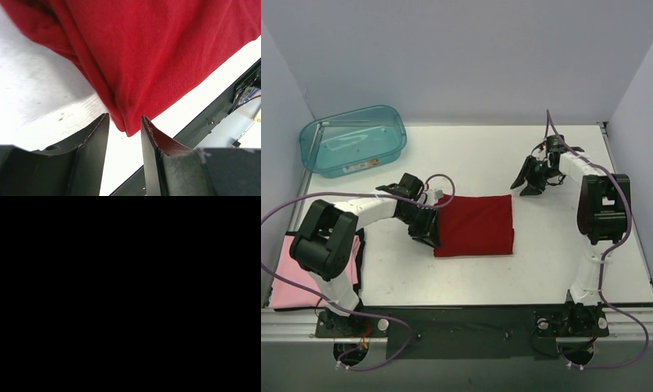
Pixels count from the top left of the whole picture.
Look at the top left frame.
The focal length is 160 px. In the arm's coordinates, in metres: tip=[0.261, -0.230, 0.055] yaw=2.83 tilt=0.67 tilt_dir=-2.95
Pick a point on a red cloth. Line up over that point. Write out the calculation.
Red cloth: at (155, 49)
Spot straight below the gripper: (115, 109)
Error right in the image: about 0.040 m
Error up in the image: about 0.055 m
Image right, in the arm's axes = (cos(yaw), sin(yaw)) = (cos(2.83), sin(2.83)) = (-0.952, 0.307)
Image up, in the arm's axes = (-sin(yaw), cos(yaw)) = (-0.307, -0.952)
Move = error right * image right + error up * image up = 0.040 * (-0.952, 0.307) + 0.055 * (-0.307, -0.952) = (-0.055, -0.040) m
New position = tip + move = (0.261, -0.230) + (-0.055, -0.040) = (0.206, -0.270) m
Length of the move = sqrt((-0.055)^2 + (-0.040)^2) = 0.068 m
Lined up already (within 0.02 m)? 0.068 >= 0.02, so no
